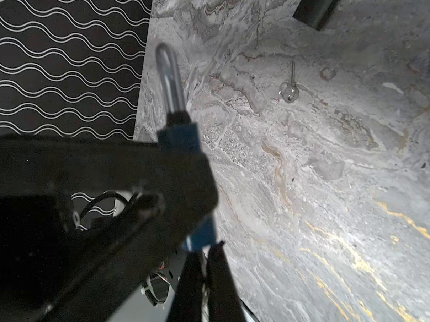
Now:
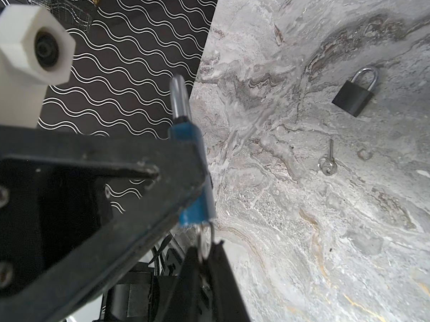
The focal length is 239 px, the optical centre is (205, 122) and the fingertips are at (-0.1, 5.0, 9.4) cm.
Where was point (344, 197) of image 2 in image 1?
[306, 124]
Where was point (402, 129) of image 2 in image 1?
[369, 37]
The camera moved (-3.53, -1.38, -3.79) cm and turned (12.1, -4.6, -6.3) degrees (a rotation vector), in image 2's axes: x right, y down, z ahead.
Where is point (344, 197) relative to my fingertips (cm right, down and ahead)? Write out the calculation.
Match in image 1: (306, 124)
Lens distortion: small
With the camera's turn undone = (306, 124) rotated by (-12.1, 4.6, 6.3) degrees = (329, 189)
Parallax in x = 329 - 344 = -15 px
Pixels from centre = 329 - 205 = 124 px
Depth = (focal length × move right - pixels from centre × move ahead) / parallax = (239 × (-3.53) - 124 × (-3.79)) / (-15) = (-843.67 - (-469.96)) / (-15) = -373.71 / (-15) = 24.9 cm
Right of the camera ≈ 14.5 cm
Down from the camera ≈ 7.3 cm
From the fingertips = (right, down, depth) - fingertips = (14.5, 7.3, 24.9) - (-0.1, 5.0, 9.4) = (14.6, 2.3, 15.5) cm
Is that point where the fingertips would close? no
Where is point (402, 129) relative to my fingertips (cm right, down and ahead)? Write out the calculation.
Match in image 1: (369, 37)
Lens distortion: small, but non-square pixels can throw off triangulation
Estimated depth ≈ 22.2 cm
Right of the camera = (x - centre x) × depth / focal length = (402 - 205) × 22.2 / 239 = 18.3 cm
Down from the camera = (y - centre y) × depth / focal length = (129 - 122) × 22.2 / 239 = 0.7 cm
From the fingertips = (right, down, depth) - fingertips = (18.3, 0.7, 22.2) - (-0.1, 5.0, 9.4) = (18.4, -4.3, 12.8) cm
Is that point where the fingertips would close? no
